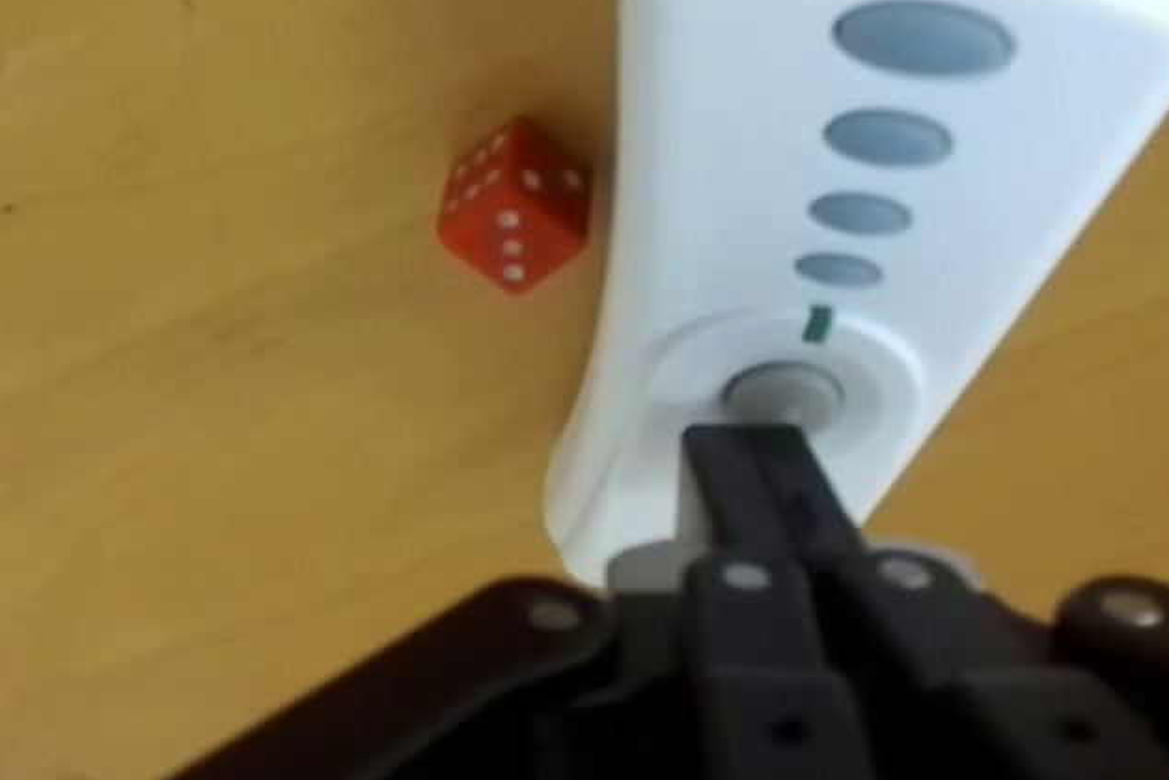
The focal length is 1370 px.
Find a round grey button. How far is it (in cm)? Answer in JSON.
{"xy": [942, 40], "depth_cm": 13.5}
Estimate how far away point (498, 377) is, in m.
0.23
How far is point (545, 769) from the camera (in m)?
0.12
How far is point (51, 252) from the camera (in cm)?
21.7
